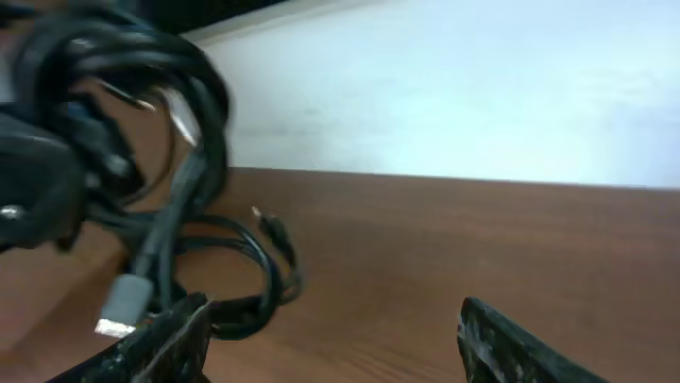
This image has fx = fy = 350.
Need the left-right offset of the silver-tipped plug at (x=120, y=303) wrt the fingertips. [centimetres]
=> Left 8.5 centimetres
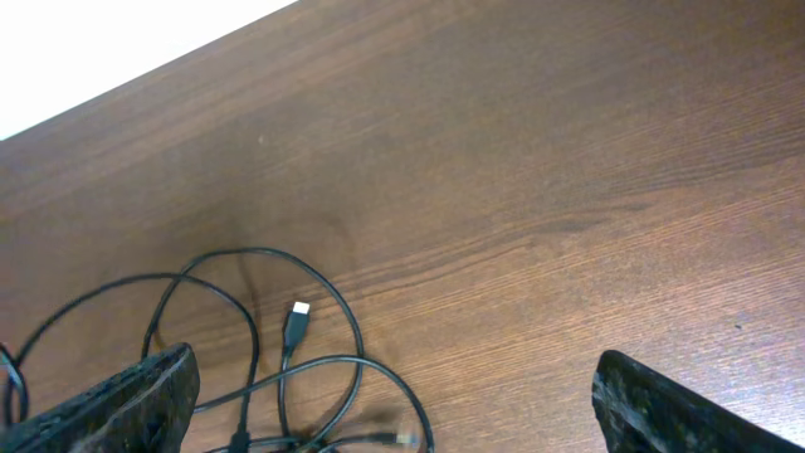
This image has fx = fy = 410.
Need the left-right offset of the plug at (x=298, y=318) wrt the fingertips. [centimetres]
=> Left 9.9 centimetres
